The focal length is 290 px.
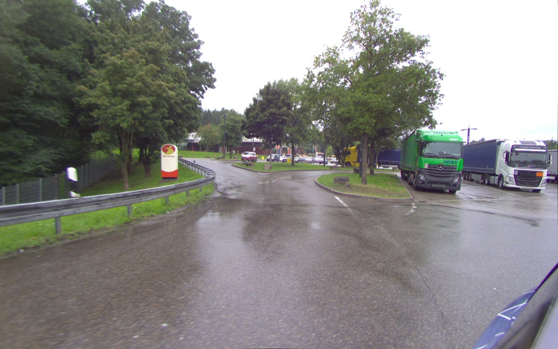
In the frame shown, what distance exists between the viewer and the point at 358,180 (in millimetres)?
19387

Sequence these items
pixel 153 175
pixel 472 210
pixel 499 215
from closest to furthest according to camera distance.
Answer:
pixel 499 215
pixel 472 210
pixel 153 175

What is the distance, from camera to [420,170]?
1776 centimetres

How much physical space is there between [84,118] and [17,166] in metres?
5.43

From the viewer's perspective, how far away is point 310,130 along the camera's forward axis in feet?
145

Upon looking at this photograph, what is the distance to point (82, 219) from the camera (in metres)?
6.88

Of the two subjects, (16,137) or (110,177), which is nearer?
(16,137)

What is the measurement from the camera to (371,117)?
60.5 ft

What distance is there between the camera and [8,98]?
1752 centimetres

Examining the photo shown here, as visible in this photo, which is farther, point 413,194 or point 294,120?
point 294,120

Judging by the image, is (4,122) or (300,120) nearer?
(4,122)

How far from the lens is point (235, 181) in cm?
1930

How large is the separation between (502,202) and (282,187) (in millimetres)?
10671

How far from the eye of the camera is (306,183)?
1861 cm

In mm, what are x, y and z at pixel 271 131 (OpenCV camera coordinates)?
(-492, -4640, 35307)

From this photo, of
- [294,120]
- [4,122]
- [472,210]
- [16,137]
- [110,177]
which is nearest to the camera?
[472,210]

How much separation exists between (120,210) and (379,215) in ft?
24.5

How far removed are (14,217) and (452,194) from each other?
18842 millimetres

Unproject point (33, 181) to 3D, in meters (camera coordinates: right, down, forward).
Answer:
(-14.63, 0.60, 17.46)

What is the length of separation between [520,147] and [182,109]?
1036 inches

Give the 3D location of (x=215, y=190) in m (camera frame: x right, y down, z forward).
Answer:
(-2.96, 0.95, 14.30)

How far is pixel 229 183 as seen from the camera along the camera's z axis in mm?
17712

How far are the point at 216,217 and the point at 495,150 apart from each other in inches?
1073
